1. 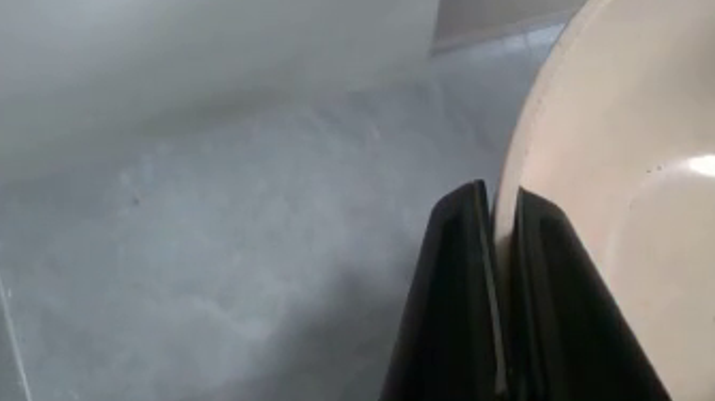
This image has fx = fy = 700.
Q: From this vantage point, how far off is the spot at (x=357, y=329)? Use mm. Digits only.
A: 679
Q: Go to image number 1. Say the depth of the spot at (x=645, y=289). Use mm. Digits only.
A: 158
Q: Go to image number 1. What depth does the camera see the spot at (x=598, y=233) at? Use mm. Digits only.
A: 156
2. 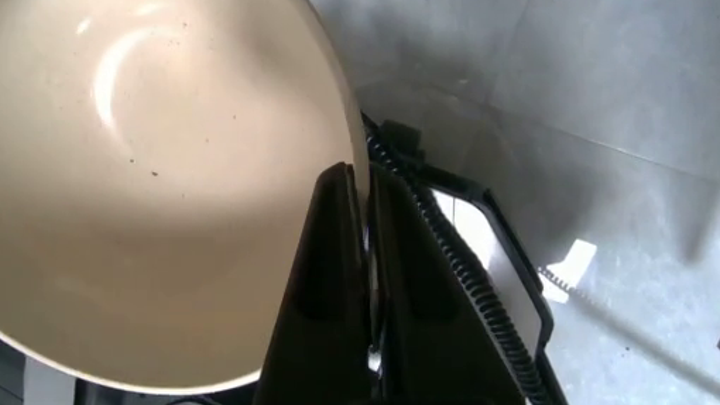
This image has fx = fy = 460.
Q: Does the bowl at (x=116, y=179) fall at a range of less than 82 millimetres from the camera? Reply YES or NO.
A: NO
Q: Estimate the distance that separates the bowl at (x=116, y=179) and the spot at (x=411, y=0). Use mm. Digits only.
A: 550
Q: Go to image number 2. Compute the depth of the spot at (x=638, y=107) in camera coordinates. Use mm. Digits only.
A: 597
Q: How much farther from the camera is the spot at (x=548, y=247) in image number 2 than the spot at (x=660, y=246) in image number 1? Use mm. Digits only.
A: 527
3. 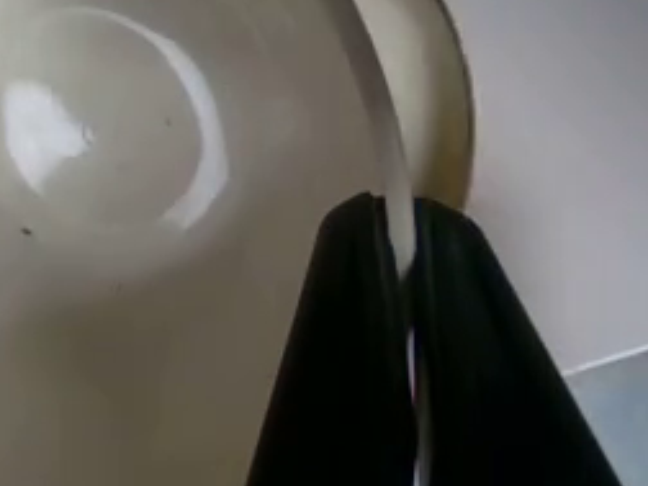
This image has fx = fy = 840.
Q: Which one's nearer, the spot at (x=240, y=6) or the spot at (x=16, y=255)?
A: spot at (x=240, y=6)
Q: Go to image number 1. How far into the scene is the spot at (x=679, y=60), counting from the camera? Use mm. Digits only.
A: 143
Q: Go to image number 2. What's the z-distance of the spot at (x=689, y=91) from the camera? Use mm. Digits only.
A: 577
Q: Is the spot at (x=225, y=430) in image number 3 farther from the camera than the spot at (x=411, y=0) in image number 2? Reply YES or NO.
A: NO
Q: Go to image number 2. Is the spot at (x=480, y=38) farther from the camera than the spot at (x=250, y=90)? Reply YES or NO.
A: YES
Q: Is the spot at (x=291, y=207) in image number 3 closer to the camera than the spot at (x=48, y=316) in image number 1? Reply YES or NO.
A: YES
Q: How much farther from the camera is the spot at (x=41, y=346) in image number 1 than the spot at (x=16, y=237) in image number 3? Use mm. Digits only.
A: 493
